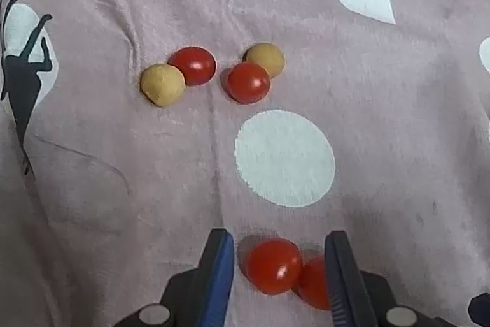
Which horizontal direction in the image must a gripper holding the red tomato at (x=275, y=261) go to deliver it to the pale yellow fruit at (x=162, y=82), left or right?
left
Which way would a fan aimed from the red tomato at (x=275, y=261) at the pale yellow fruit at (x=162, y=82) push the air, right or left as seen by the camera?
left
Turn the image upside down: which of the red tomato at (x=275, y=261) or the pale yellow fruit at (x=162, y=82) would now appear higher?
the red tomato
